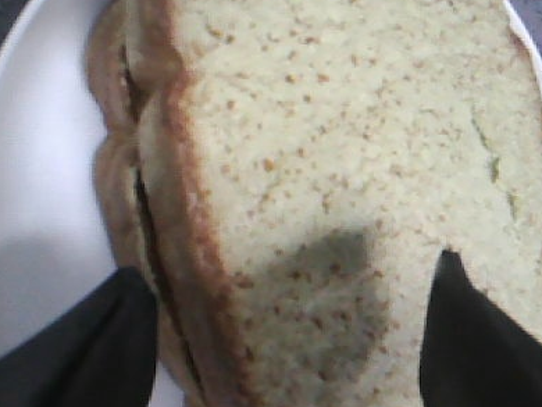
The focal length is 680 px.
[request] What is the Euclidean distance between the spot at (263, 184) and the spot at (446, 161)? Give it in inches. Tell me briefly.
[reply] It's about 2.0in.
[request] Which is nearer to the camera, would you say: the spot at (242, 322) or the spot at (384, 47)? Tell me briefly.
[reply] The spot at (242, 322) is nearer.
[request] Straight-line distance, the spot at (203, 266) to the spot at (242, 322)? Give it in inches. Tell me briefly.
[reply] Roughly 0.5in.
